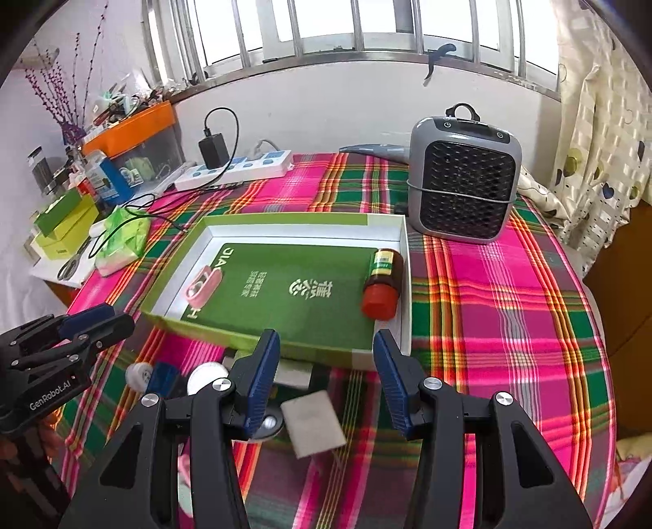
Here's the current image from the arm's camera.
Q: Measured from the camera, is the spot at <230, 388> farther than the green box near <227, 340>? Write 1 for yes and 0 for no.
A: 0
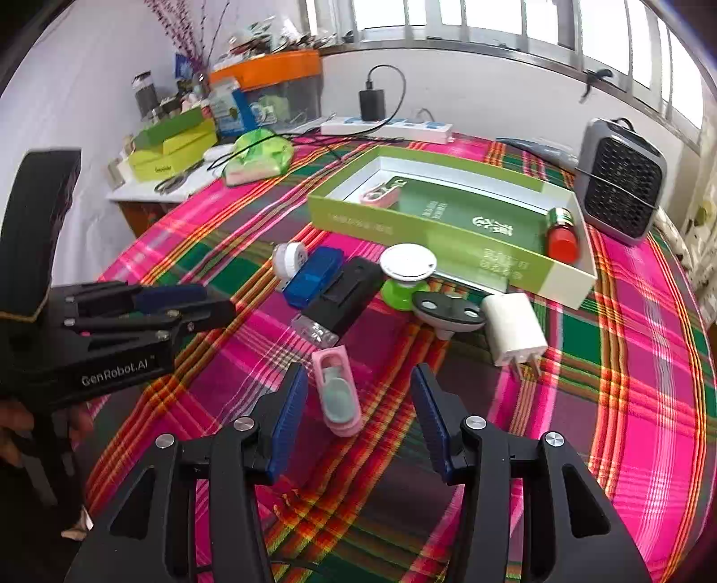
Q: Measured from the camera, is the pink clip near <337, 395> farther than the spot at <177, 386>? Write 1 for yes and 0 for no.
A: 0
